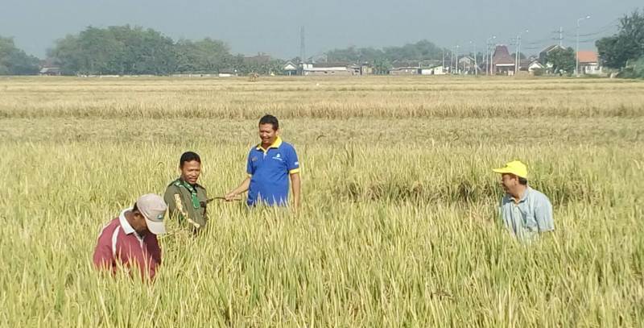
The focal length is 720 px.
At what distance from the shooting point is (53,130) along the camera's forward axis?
19453 mm

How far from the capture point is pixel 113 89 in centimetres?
4416

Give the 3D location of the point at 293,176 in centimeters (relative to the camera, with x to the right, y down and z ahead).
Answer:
(-24, 10, 607)

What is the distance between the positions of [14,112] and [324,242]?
76.1ft

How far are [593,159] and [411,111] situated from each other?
14202 mm

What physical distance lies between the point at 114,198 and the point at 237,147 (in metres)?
5.22

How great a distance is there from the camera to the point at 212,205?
6.43 m

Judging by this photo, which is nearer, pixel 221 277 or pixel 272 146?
pixel 221 277

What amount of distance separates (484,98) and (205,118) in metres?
11.2

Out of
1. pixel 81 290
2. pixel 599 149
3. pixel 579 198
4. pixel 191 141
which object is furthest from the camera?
pixel 191 141

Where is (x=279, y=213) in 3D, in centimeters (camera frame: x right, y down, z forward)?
(-33, 38, 554)

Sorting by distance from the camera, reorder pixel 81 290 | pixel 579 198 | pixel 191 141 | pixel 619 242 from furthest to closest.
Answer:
1. pixel 191 141
2. pixel 579 198
3. pixel 619 242
4. pixel 81 290

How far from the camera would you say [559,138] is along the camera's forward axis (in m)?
16.7

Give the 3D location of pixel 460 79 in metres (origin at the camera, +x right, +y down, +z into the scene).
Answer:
(15.18, -9.29, 79.00)

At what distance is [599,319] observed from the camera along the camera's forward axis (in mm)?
3090

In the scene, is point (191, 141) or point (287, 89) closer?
point (191, 141)

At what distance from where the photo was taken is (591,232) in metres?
4.84

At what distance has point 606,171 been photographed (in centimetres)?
878

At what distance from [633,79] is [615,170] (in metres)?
56.2

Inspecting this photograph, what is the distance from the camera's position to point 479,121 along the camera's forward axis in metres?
21.5

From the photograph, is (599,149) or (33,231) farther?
(599,149)

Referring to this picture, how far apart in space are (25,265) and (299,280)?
4.75 feet

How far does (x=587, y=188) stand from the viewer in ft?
27.2
